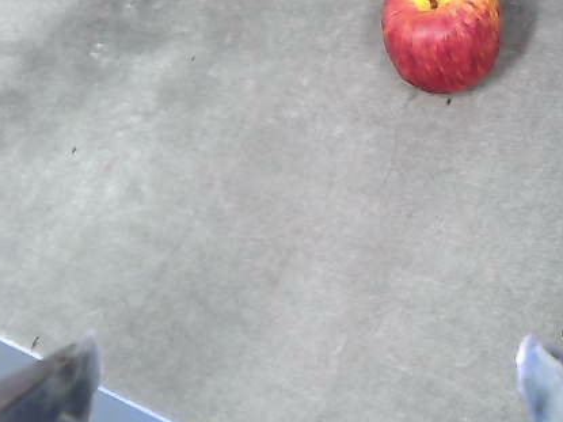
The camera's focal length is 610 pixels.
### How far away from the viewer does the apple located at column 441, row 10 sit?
Roughly 0.350 m from the viewpoint.

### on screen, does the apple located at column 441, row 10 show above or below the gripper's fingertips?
In the shot, the apple located at column 441, row 10 is above the gripper's fingertips.

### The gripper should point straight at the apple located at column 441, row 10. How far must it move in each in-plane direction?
Move 0.073 m right and 0.066 m up to align with the apple located at column 441, row 10.

